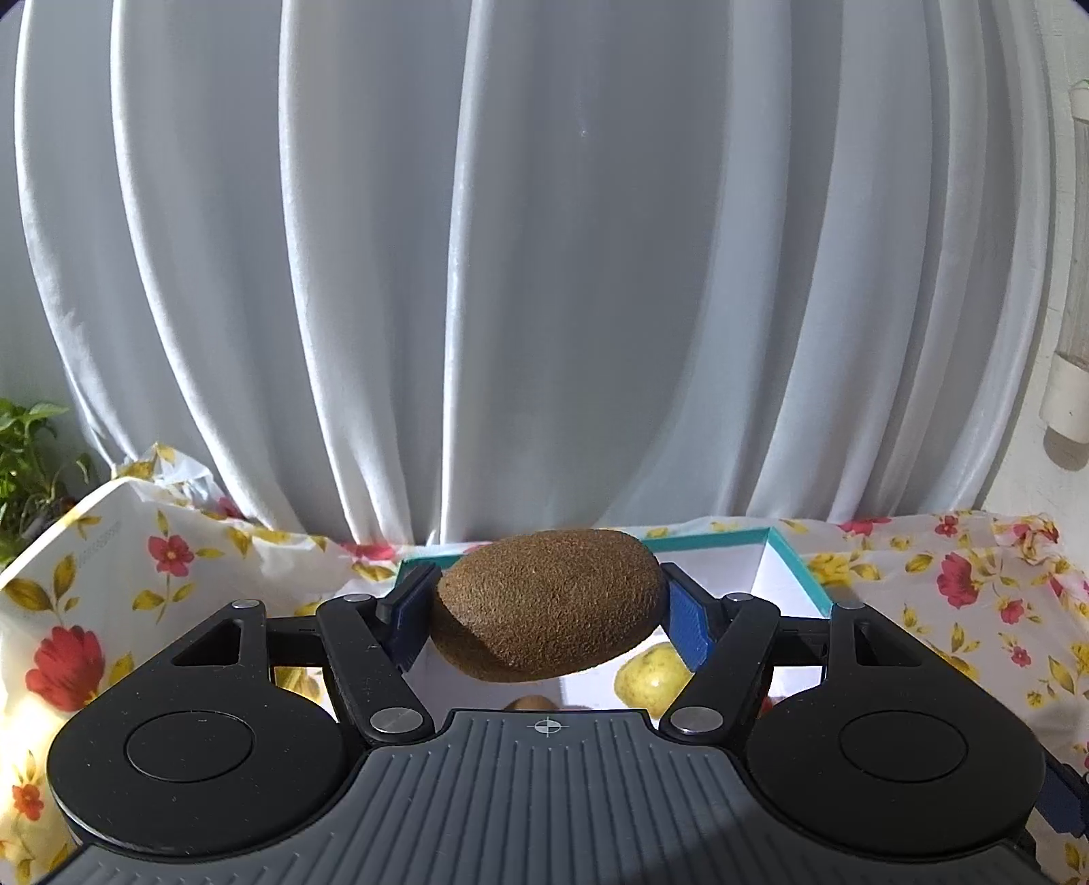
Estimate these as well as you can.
If the camera's near clipping plane were pushed steadily outward, which of the yellow-green fruit at (654, 674) or the brown kiwi would get clipped first? the brown kiwi
If a photographer sorted just the yellow-green fruit at (654, 674) and the brown kiwi into near and far layers, would the brown kiwi go in the foreground or the background? the foreground
